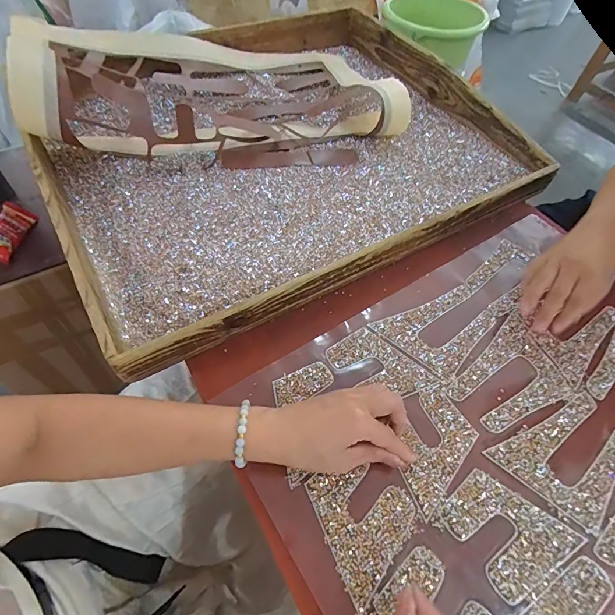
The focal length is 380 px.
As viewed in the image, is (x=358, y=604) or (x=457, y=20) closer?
(x=358, y=604)

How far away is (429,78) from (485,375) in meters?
0.591

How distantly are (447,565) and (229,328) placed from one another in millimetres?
310

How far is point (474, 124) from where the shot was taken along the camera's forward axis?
68.7 centimetres

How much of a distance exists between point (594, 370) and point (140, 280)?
563 millimetres

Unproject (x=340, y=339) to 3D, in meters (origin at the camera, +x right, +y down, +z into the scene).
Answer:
(0.041, 0.039, 0.467)

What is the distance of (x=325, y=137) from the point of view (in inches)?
25.86

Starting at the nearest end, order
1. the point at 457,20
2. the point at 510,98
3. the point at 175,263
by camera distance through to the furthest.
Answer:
the point at 175,263 < the point at 457,20 < the point at 510,98

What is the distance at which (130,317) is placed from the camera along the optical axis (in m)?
0.446

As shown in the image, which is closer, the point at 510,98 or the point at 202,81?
the point at 202,81

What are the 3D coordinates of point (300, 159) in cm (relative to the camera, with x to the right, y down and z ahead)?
(-1.2, -24.3, 62.0)

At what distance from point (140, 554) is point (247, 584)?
0.659ft

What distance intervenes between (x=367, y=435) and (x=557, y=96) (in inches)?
104.66

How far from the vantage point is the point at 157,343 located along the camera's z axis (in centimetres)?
38.9

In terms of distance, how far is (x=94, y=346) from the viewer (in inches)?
34.59

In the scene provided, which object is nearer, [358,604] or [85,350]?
[358,604]

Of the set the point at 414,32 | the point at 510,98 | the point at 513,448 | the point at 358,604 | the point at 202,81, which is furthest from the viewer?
the point at 510,98

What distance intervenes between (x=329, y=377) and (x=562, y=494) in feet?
0.833

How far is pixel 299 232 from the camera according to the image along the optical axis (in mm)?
540

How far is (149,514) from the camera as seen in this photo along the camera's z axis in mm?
457

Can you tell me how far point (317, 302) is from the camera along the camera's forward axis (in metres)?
0.496

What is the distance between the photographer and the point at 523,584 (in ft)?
1.122

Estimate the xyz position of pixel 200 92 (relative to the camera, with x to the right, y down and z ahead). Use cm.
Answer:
(-19.9, -40.0, 69.5)
